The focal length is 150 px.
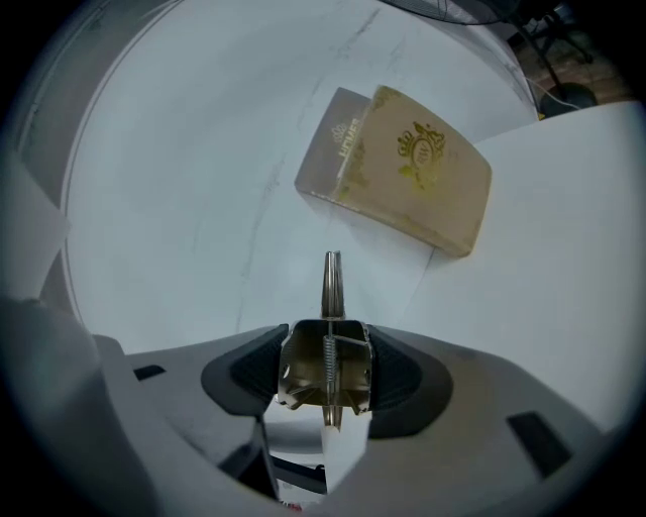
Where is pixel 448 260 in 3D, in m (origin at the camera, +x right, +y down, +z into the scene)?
(0.229, 0.010, 0.236)

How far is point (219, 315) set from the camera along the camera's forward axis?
0.247 m

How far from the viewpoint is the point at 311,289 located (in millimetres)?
249

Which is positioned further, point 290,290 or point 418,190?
point 290,290

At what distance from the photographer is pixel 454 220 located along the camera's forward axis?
0.159 m

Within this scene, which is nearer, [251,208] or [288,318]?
[251,208]

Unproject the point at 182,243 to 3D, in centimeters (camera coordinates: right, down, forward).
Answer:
(-25.6, -2.0, 21.6)

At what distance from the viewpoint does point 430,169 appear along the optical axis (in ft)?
0.472

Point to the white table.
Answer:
[565, 263]

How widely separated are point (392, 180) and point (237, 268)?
0.832 feet

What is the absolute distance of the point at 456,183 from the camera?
0.149 m

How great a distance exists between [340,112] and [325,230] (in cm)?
17.4

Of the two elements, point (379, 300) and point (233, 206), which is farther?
point (379, 300)

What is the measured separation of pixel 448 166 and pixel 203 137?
14.98 inches

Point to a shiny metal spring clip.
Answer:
[331,286]

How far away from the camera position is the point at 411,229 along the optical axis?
17.5cm

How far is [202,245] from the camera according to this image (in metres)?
0.221

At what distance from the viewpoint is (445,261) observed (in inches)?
9.38

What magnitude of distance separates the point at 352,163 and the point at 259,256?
0.187 metres
